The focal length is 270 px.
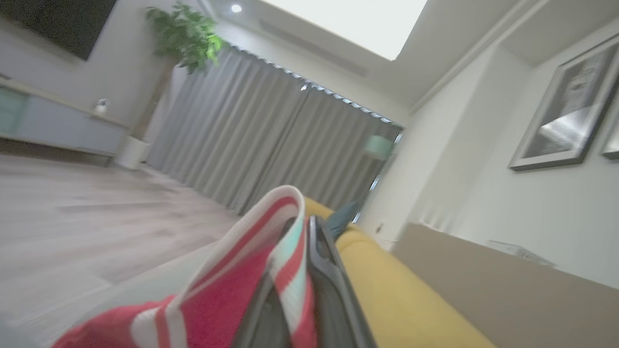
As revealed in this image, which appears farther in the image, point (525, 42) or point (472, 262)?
point (525, 42)

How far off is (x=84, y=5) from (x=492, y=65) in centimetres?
306.0

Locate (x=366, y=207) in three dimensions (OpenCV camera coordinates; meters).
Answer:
(0.694, 0.409, 3.303)

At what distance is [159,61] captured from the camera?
10.734ft

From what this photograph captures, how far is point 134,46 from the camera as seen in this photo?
9.424 feet

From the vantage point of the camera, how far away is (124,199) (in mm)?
2160

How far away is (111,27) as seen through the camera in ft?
8.378

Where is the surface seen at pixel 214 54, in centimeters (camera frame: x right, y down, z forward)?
(-113.4, -140.9, 335.5)

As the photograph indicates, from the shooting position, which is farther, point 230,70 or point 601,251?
point 230,70

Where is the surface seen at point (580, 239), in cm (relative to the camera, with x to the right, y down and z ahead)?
(88.1, 21.0, 85.5)

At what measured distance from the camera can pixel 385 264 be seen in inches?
39.06

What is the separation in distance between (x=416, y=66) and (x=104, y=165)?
3431mm

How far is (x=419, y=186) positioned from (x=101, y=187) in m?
2.449

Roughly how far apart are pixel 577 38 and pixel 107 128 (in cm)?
353.8

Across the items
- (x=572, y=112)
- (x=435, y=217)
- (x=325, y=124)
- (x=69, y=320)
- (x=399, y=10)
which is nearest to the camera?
(x=69, y=320)

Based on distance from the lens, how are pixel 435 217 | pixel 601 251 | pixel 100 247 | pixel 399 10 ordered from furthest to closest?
1. pixel 399 10
2. pixel 435 217
3. pixel 100 247
4. pixel 601 251

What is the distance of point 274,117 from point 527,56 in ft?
8.996

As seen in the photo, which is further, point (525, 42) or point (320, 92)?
point (320, 92)

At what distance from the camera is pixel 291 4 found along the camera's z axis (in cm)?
270.8

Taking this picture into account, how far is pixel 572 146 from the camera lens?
3.596ft

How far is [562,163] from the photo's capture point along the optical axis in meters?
1.124

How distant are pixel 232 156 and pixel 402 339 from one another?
140.47 inches

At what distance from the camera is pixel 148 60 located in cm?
311.4
